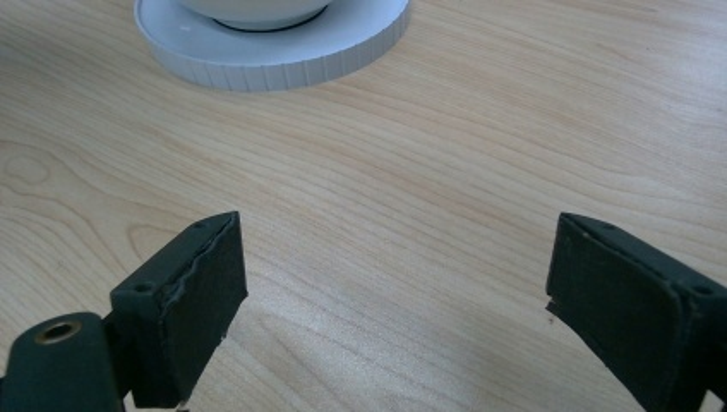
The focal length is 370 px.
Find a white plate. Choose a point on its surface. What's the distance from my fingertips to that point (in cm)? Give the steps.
Where the fingertips would meet: pixel (392, 227), depth ~ 11.2 cm
White plate: pixel (282, 52), depth ~ 19.1 cm
Forward = object depth - fingertip depth = 19.1 - 11.2 = 7.9 cm
Right of the fingertips ~ -5.0 cm
Down from the fingertips ~ -8.5 cm
Straight-line distance = sqrt(forward**2 + right**2 + down**2) = sqrt(7.9**2 + (-5.0)**2 + (-8.5)**2) = 12.6 cm
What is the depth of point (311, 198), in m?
0.155
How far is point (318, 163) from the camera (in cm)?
16.5
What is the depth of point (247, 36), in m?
0.201
